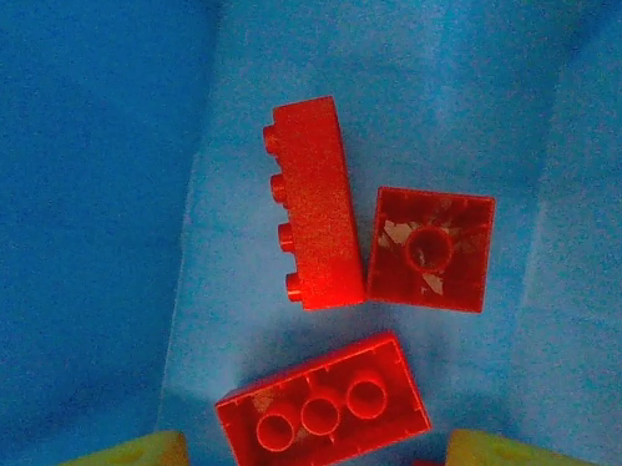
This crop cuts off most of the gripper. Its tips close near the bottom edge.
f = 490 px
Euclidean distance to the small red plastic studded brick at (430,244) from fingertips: 0.07 m
